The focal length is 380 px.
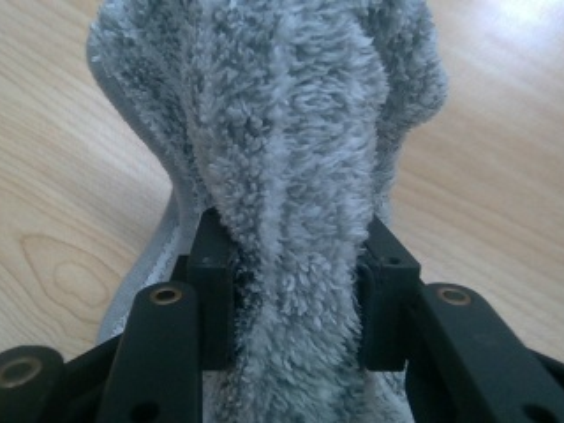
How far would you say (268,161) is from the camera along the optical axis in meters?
0.078

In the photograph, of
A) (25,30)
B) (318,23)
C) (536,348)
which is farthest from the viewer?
(25,30)

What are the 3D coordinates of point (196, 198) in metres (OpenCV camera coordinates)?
(-0.024, -0.004, 0.105)

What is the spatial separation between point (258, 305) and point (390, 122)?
0.195ft

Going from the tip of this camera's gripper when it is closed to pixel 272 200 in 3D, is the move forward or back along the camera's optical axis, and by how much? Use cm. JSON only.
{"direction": "back", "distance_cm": 3.4}

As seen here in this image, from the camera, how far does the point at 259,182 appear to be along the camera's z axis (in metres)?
0.079

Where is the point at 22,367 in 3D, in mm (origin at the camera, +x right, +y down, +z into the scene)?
(-38, 23, 53)

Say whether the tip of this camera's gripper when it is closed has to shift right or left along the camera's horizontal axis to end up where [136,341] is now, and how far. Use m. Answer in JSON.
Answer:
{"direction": "left", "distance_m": 0.022}

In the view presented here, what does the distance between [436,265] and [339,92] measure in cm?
11.1

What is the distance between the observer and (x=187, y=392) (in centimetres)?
4.9

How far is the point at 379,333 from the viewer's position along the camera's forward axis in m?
0.079

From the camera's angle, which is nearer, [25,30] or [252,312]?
[252,312]

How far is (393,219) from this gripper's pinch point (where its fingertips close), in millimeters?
75

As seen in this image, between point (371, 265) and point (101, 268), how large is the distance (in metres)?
0.113

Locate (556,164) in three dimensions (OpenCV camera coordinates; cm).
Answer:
(12.9, -2.2, 19.1)

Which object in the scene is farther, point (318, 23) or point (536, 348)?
point (536, 348)

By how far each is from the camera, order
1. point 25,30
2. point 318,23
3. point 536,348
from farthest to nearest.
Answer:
point 25,30
point 536,348
point 318,23

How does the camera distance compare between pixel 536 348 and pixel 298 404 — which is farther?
pixel 536 348

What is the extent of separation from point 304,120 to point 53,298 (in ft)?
0.405

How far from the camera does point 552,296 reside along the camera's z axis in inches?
6.50

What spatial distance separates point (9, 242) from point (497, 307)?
19.9 cm

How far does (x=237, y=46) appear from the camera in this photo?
2.90 inches

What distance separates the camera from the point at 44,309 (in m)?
0.139

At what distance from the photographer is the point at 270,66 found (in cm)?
7.4

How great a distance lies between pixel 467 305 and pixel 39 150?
17.5 centimetres

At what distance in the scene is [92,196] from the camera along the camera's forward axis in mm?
158

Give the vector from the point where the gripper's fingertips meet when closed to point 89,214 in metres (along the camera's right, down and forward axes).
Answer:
(-0.081, -0.005, 0.042)
